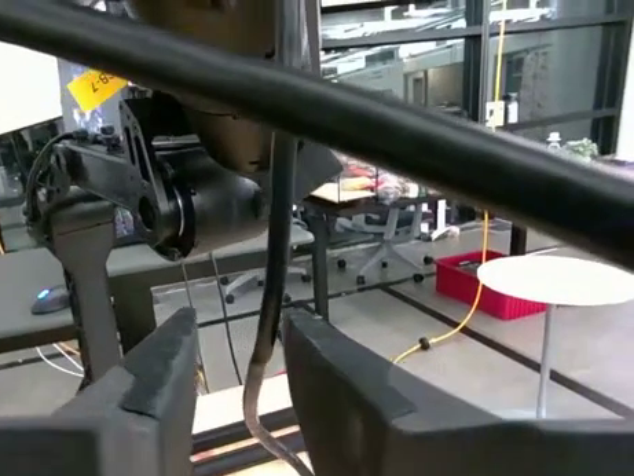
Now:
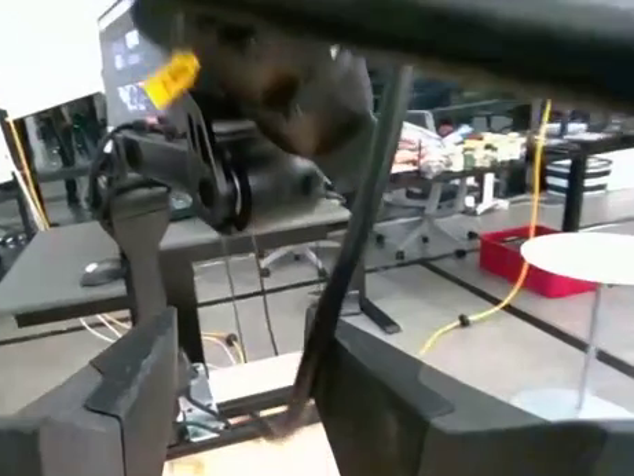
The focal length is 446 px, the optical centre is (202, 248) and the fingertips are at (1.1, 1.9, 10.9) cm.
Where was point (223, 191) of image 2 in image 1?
[164, 209]
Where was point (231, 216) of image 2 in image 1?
[173, 236]
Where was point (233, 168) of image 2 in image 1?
[175, 185]
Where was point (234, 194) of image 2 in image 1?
[176, 212]
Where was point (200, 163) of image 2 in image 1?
[139, 177]
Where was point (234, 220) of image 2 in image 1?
[176, 240]
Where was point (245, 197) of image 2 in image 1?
[188, 216]
